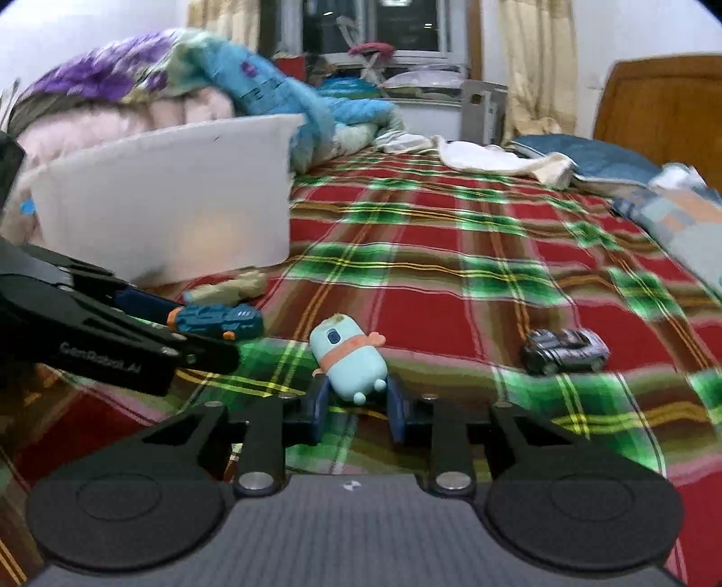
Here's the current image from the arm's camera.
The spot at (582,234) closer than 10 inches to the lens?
Nope
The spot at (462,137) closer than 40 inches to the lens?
Nope
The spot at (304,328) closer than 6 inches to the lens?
Nope
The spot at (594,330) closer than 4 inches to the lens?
Nope
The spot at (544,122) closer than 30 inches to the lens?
Nope
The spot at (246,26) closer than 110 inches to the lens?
Yep
